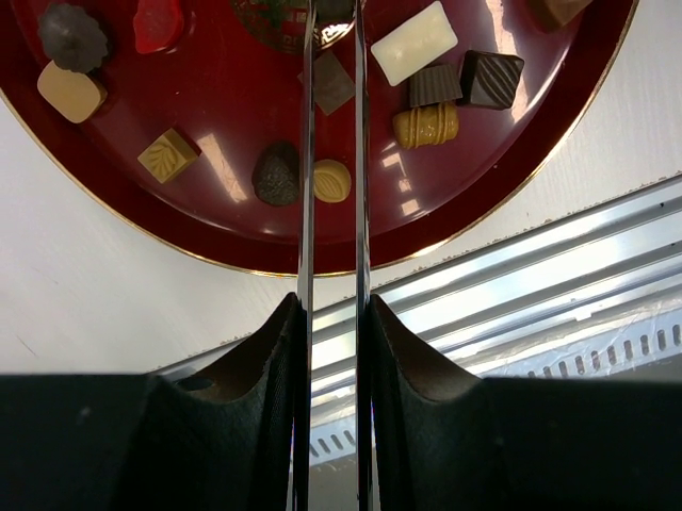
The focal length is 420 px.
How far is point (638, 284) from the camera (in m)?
0.27
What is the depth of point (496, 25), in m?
0.20
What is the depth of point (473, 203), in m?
0.23
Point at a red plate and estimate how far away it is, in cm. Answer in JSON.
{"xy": [221, 87], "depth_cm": 21.7}
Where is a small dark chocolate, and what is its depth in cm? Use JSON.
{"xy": [275, 175], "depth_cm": 22.1}
